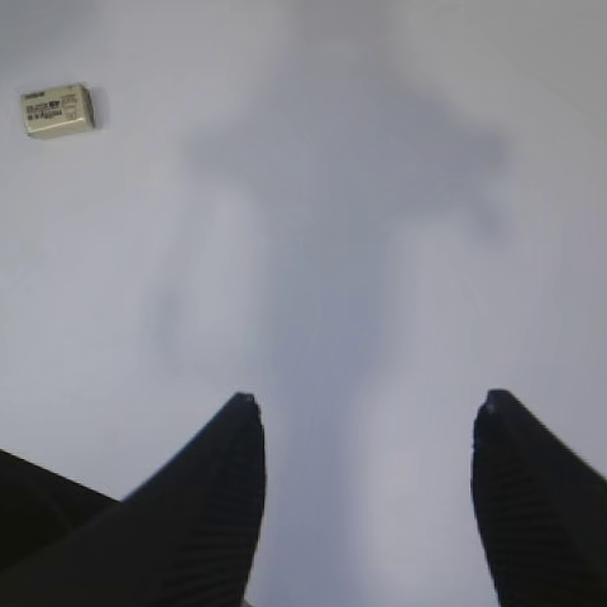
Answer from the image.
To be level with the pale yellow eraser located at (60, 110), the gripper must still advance 0.239 meters.
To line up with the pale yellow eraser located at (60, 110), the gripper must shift left.
